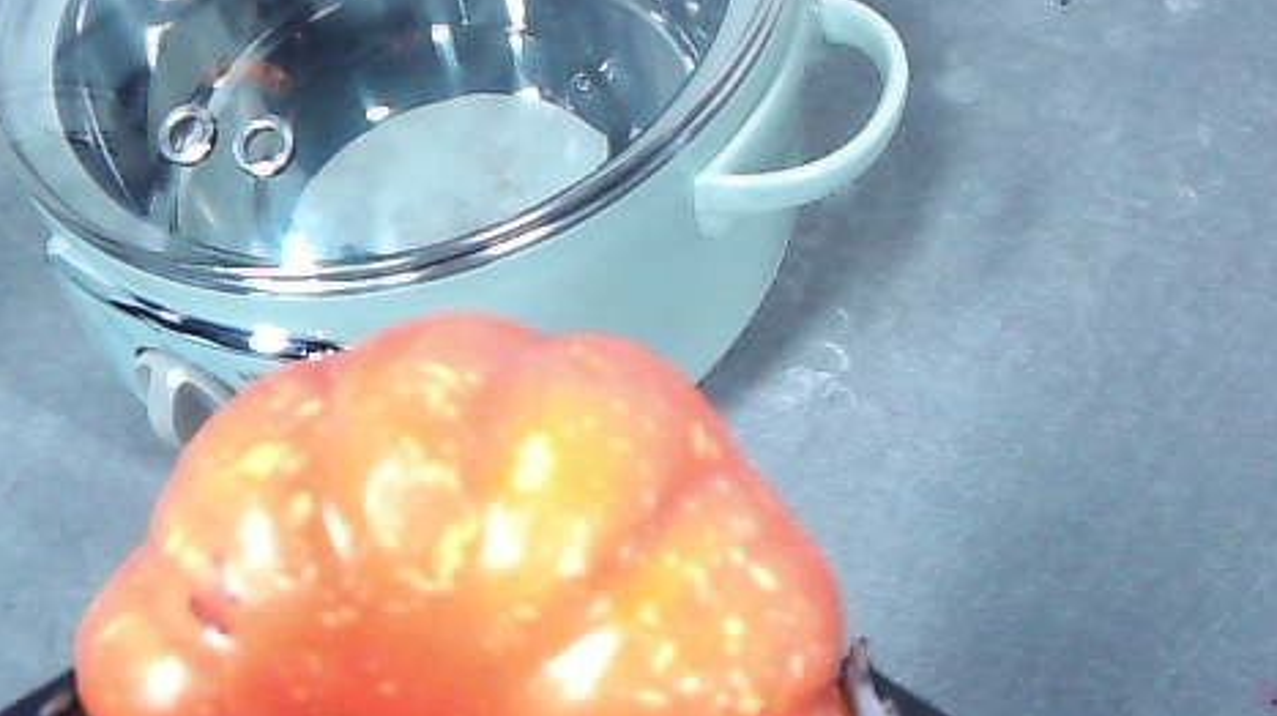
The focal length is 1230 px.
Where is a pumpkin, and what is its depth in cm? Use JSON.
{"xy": [485, 651], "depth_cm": 9.9}
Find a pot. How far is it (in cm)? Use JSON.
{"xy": [485, 271], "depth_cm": 30.6}
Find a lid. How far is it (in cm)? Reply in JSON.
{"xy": [400, 50], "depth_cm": 48.9}
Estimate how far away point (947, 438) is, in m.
0.406
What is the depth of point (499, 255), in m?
0.304
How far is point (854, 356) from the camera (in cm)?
42.6
